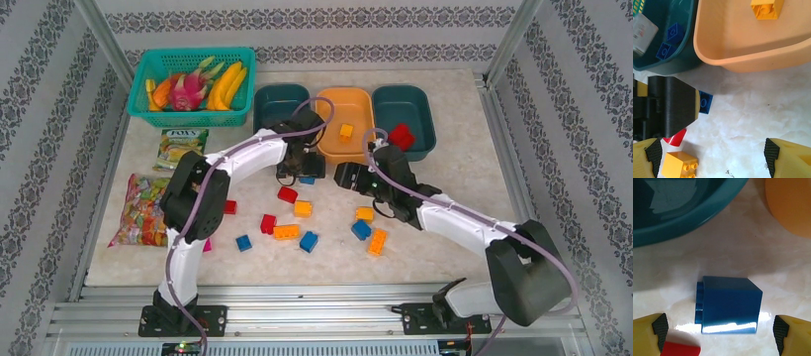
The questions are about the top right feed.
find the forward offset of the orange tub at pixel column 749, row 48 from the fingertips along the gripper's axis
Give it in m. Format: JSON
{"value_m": 0.153}
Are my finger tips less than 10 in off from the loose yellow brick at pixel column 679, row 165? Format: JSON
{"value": true}
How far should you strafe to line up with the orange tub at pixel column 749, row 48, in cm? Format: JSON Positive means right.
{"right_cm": 5.5}
